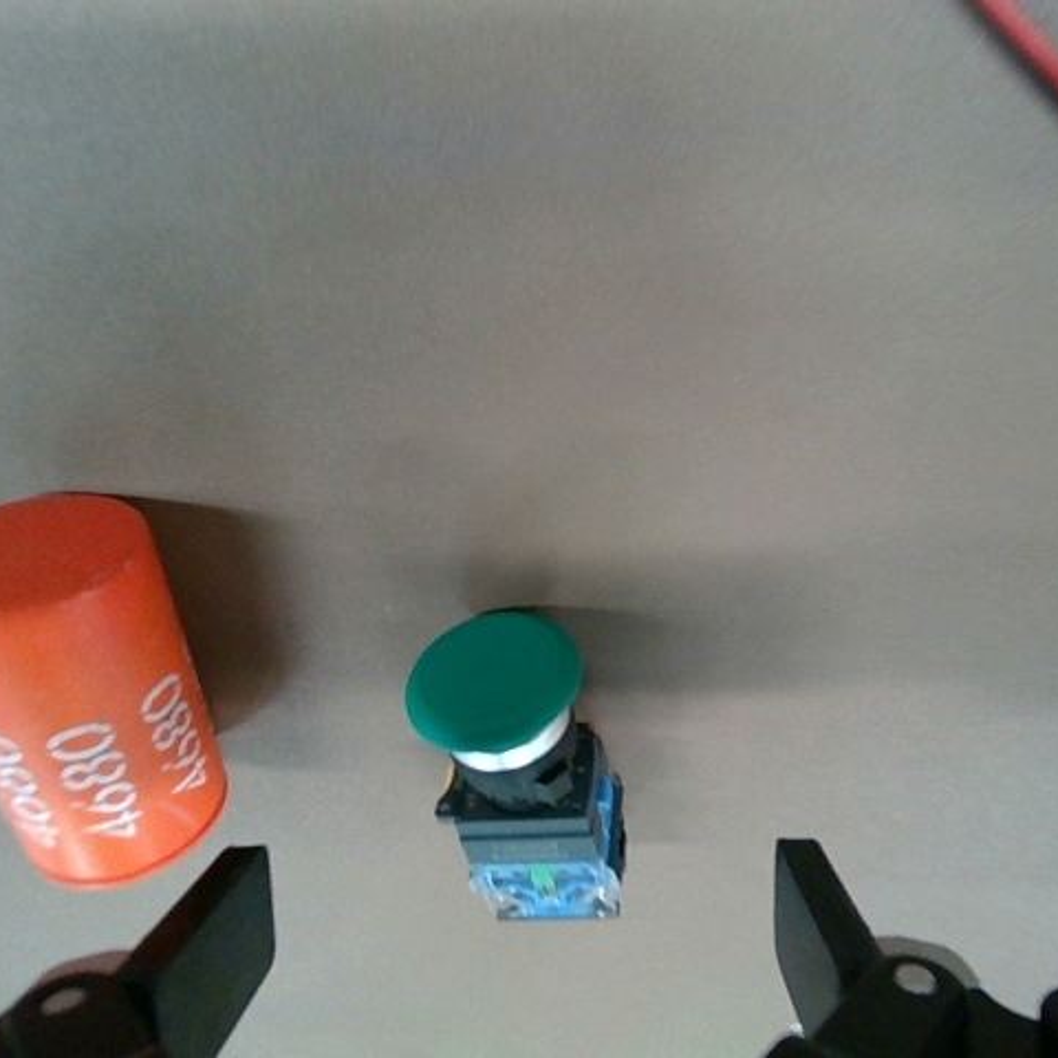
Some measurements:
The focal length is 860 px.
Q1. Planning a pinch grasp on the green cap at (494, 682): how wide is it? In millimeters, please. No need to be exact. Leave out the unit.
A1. 37

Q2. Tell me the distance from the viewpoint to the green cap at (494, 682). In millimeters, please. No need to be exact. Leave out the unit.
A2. 184

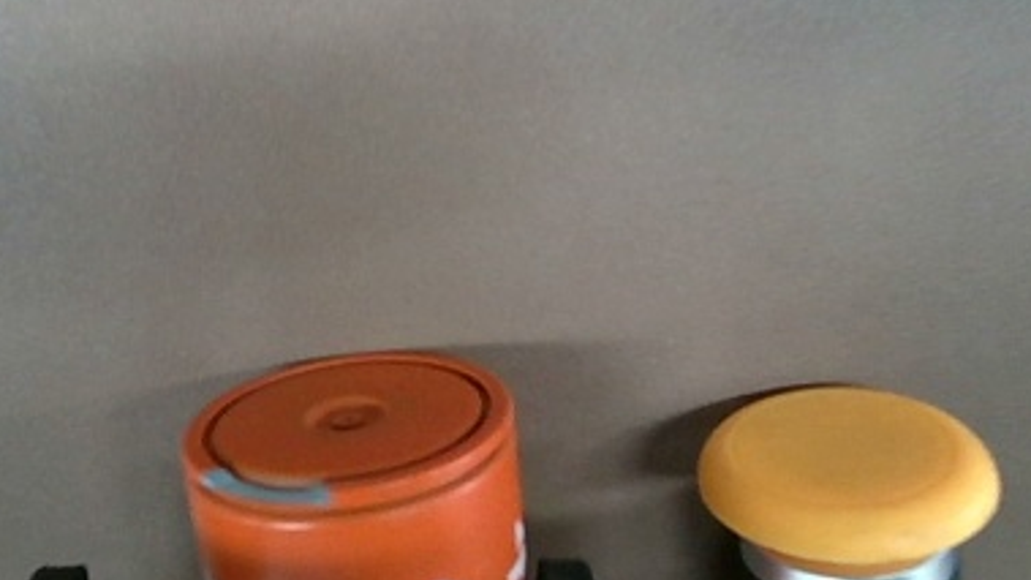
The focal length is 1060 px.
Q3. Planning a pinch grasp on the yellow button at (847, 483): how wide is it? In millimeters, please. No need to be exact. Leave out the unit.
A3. 39

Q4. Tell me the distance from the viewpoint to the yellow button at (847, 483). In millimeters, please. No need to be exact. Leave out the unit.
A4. 144

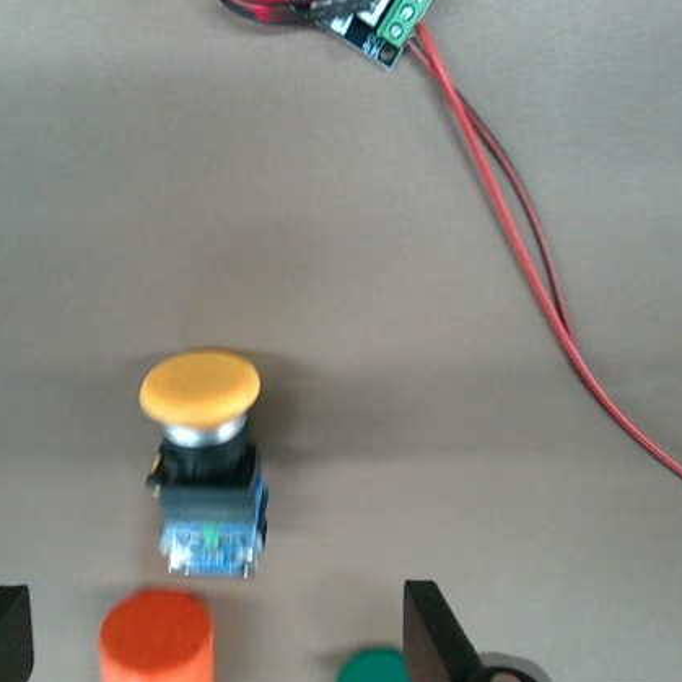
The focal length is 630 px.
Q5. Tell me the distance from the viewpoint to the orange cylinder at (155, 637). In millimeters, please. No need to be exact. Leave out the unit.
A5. 254

